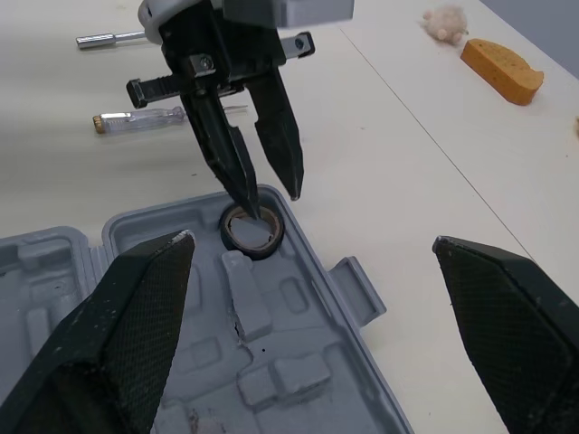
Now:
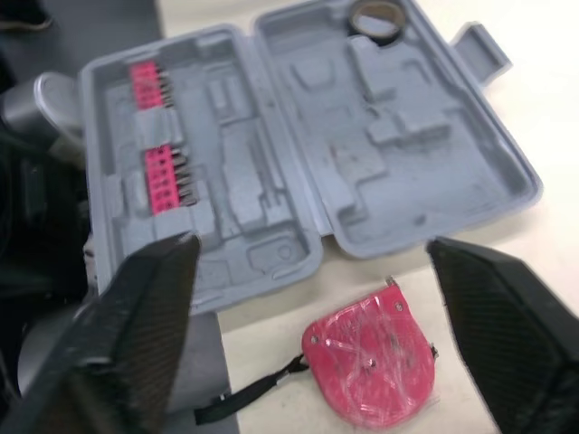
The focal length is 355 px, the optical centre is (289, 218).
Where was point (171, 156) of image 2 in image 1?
out of view
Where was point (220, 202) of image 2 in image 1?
out of view
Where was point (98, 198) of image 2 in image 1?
out of view
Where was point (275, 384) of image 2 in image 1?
out of view
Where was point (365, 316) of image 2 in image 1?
out of view
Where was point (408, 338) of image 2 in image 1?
out of view
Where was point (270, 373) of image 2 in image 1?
out of view
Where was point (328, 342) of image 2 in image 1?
out of view
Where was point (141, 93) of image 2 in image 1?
out of view
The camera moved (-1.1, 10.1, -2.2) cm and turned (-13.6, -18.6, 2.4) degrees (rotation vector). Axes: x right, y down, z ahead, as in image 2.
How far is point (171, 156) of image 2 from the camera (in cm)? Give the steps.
Same point in image 1: out of view, so can't triangulate
Depth by eye ≈ 21.7 cm
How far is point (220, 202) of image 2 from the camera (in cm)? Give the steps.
Same point in image 1: out of view, so can't triangulate
Depth by eye ≈ 20.6 cm
